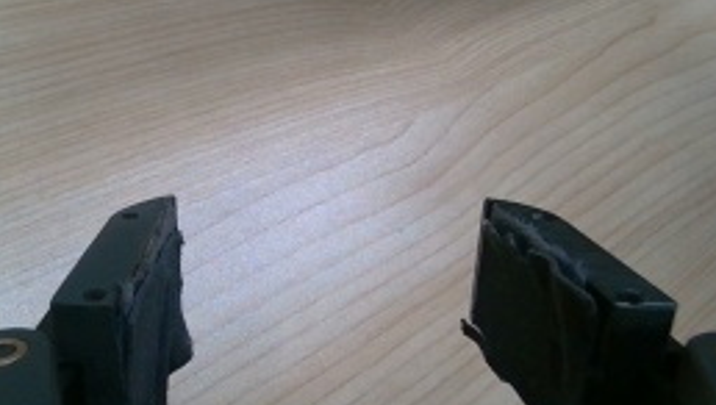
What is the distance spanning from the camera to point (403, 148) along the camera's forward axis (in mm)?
199

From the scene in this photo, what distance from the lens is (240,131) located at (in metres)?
0.175

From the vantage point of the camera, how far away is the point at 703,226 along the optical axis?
24.4 cm

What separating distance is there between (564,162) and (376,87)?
0.075 metres

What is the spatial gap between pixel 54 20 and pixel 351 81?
93mm

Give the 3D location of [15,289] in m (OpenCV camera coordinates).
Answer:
(-0.079, 0.020, 0.129)

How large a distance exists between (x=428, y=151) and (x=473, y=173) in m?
0.017

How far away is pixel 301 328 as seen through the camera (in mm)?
156

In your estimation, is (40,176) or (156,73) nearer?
(40,176)

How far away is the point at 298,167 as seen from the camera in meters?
0.178

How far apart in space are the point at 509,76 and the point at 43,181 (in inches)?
6.63

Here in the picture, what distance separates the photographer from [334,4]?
0.706ft

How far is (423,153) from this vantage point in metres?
0.201

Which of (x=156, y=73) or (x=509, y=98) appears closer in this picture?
(x=156, y=73)

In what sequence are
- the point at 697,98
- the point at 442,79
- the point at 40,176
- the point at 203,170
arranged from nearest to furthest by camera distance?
the point at 40,176 → the point at 203,170 → the point at 442,79 → the point at 697,98

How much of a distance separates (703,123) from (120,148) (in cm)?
23.8

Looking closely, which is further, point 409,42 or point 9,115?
point 409,42

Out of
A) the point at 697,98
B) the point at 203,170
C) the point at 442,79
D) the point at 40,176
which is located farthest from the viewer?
the point at 697,98

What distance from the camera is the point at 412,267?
0.179m

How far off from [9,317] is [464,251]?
129mm

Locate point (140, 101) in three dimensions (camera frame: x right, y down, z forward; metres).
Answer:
(-0.062, -0.029, 0.165)

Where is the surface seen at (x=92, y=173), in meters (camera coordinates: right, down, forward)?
(-0.069, -0.008, 0.149)

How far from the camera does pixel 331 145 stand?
0.187 m
